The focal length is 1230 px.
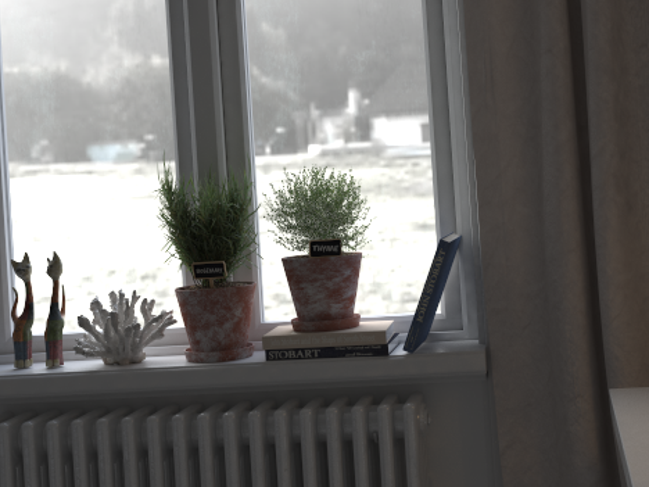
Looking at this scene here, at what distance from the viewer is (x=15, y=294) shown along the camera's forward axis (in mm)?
2520

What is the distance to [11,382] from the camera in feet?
7.90

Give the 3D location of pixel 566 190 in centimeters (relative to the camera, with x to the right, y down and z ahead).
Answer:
(43, -9, 214)

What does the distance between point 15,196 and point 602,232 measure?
1226 mm

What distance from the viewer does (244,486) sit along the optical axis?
2.34 metres

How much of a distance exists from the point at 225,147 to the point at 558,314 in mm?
765

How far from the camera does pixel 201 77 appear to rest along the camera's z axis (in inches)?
97.3

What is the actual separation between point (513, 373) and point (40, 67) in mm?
1156

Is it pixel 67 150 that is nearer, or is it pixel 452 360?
pixel 452 360

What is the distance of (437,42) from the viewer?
7.89 feet

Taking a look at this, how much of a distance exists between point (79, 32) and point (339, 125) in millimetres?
571

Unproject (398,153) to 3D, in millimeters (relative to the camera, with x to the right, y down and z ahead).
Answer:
(149, -181, 2460)

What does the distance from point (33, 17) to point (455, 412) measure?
118cm

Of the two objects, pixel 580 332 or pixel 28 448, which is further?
pixel 28 448

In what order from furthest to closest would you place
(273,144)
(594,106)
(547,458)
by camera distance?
(273,144) → (547,458) → (594,106)

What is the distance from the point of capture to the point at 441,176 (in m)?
2.42

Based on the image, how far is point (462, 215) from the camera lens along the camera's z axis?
7.85 feet

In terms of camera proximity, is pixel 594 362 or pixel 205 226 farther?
pixel 205 226

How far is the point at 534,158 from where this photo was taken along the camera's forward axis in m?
2.20

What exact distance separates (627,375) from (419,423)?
398 mm

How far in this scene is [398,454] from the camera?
7.62 ft

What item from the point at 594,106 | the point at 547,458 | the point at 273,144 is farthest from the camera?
the point at 273,144

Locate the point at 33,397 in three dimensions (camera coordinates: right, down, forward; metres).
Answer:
(-0.55, 0.29, 2.45)
